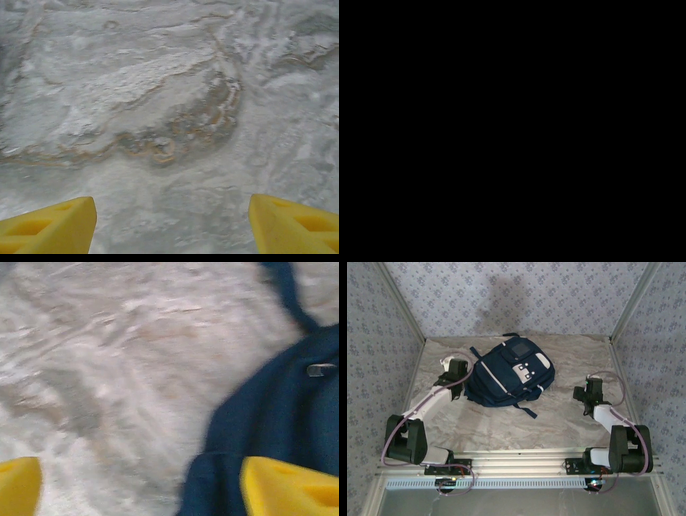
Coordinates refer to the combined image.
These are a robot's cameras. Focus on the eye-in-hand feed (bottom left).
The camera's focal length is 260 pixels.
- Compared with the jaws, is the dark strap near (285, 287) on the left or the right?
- Hmm, right.
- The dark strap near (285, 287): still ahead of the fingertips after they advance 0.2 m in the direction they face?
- Yes
